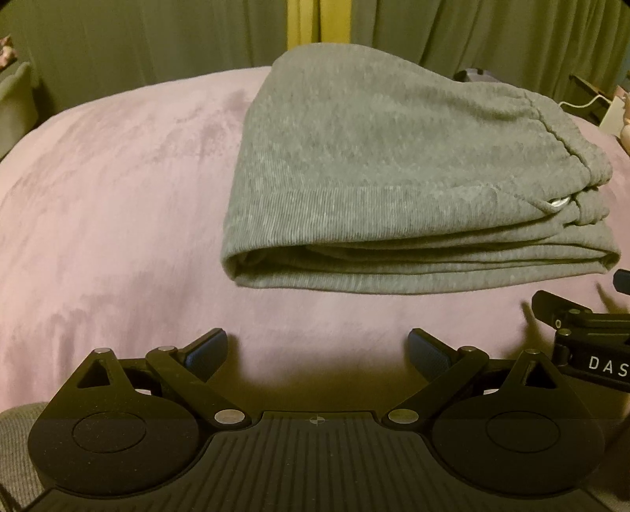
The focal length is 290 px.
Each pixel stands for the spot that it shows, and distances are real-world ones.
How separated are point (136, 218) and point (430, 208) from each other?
0.709 ft

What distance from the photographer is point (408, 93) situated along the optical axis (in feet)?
0.716

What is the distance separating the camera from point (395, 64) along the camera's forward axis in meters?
0.237

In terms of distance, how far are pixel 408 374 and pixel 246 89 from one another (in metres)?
0.366

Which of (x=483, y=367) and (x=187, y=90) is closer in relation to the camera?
(x=483, y=367)

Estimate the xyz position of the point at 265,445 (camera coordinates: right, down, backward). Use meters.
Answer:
(-0.011, 0.038, -0.053)

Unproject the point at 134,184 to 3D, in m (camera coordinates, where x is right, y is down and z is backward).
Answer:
(-0.171, -0.071, -0.232)

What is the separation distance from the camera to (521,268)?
0.597 ft

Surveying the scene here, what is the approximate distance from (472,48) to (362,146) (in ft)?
3.896

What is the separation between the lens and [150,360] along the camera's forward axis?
84 millimetres

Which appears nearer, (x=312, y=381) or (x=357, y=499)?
(x=357, y=499)

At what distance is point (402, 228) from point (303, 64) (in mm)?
196

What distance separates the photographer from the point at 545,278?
0.600ft

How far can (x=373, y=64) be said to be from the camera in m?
0.227

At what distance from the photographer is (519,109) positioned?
0.207m

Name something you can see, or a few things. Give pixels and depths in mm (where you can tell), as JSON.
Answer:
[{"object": "pink blanket", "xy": [118, 197], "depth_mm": 223}, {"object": "pale chair", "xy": [16, 106]}]

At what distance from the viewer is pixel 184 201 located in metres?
0.218
